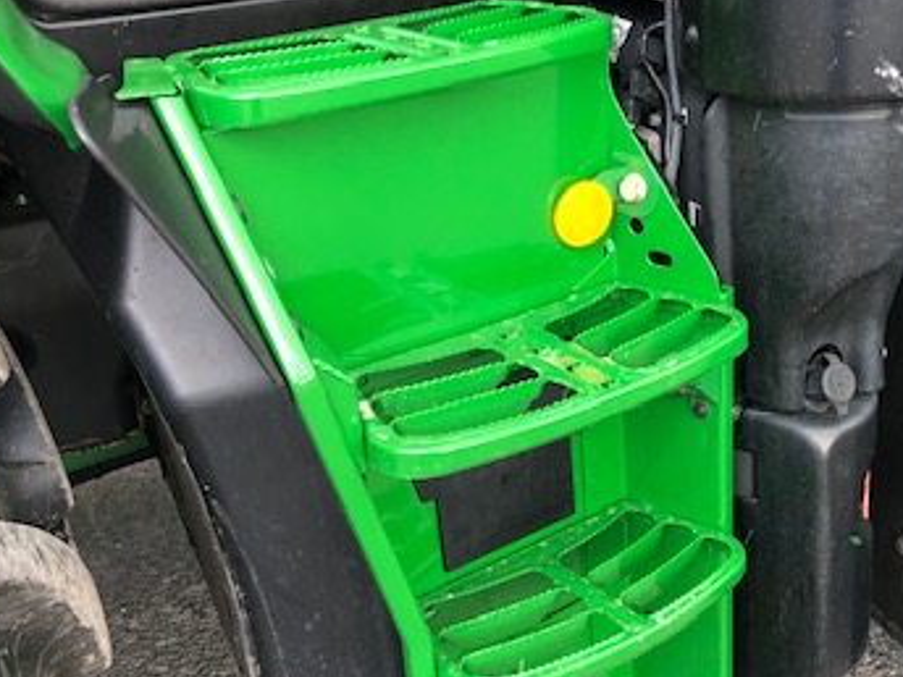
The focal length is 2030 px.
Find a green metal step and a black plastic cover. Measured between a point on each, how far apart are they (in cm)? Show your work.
Green metal step: at (536, 376), depth ≈ 216.0 cm
Black plastic cover: at (232, 444), depth ≈ 198.3 cm
Offset in the image plane ≈ 29.4 cm
Depth offset = 216.0 - 198.3 = 17.7 cm
Total distance = sqrt(offset in the image plane^2 + depth offset^2) = sqrt(29.4^2 + 17.7^2) = 34.3 cm
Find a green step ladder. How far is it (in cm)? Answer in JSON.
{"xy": [476, 379], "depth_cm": 210.8}
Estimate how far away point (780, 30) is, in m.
2.026
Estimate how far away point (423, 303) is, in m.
2.136
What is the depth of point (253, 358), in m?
1.965
